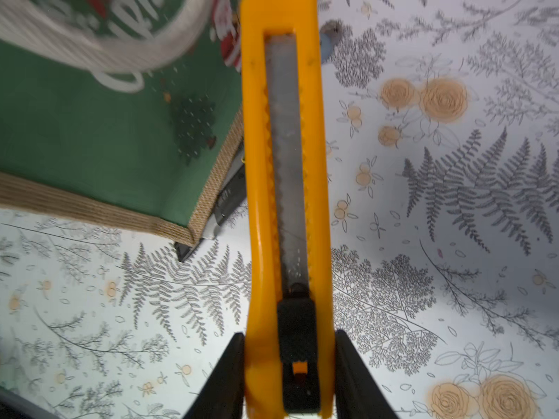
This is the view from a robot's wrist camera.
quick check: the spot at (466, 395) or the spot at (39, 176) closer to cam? The spot at (39, 176).
